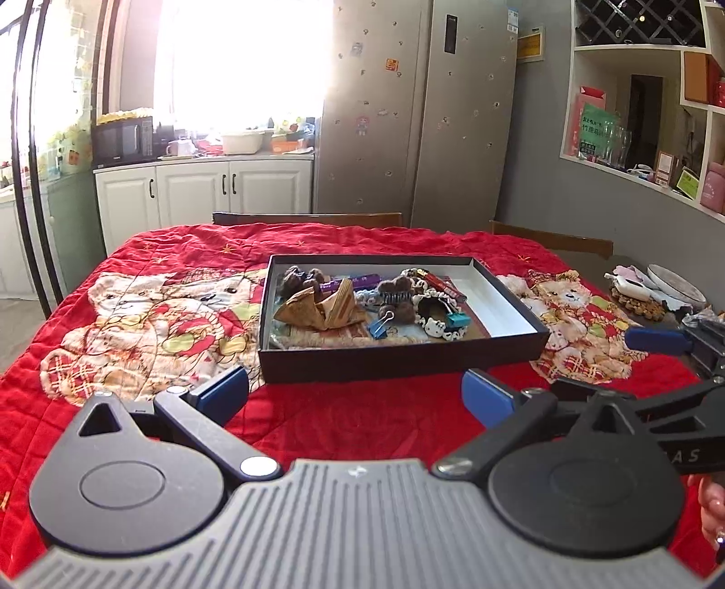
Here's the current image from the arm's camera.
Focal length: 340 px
* **the point at (x=155, y=310) z-depth:** 15.3 in
* **the point at (x=496, y=452) camera depth:** 2.5 in
* **the point at (x=383, y=47) range from camera:** 46.4 in
* **lens-to-point at (x=180, y=24) distance:** 59.7 in
* **nearer the camera, the point at (x=573, y=102) or the point at (x=529, y=137):** the point at (x=573, y=102)
